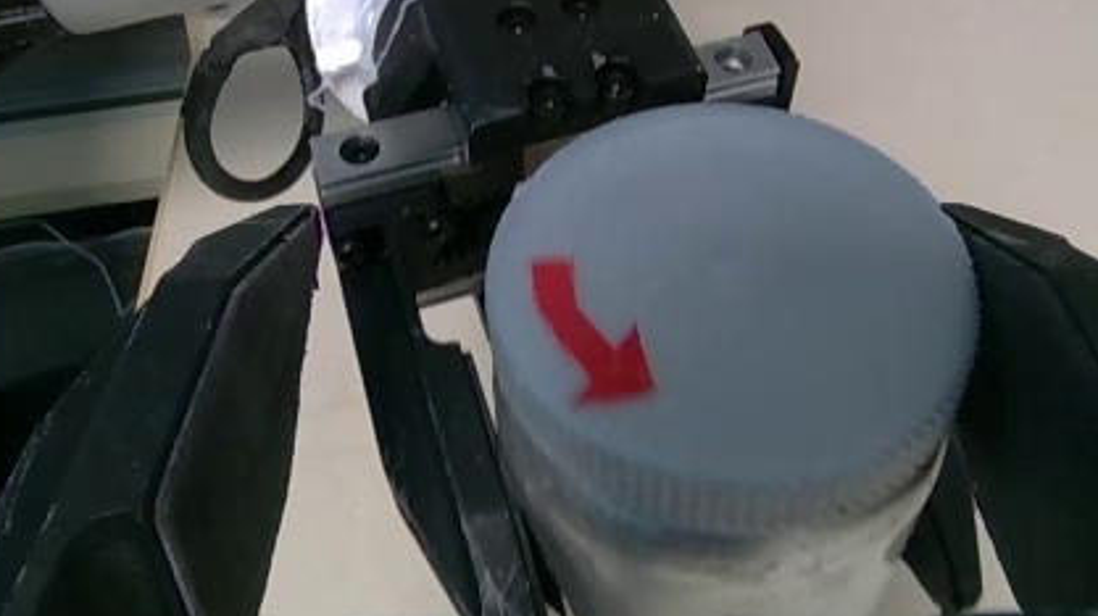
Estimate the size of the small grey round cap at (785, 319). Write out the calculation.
True size ~ 5.0 cm
Edges: (488, 319), (978, 319)
Size in the image = 978 - 488 = 490 px
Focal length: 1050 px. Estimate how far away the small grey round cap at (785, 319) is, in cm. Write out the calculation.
Depth = focal length * true size / size in the image = 1050 * 5.0 / 490 = 10.7 cm
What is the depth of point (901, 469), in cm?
9.8
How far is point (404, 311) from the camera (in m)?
0.155
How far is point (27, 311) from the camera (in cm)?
112.6
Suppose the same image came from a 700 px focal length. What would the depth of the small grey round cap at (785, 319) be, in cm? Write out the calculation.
Depth = focal length * true size / size in the image = 700 * 5.0 / 490 = 7.1 cm
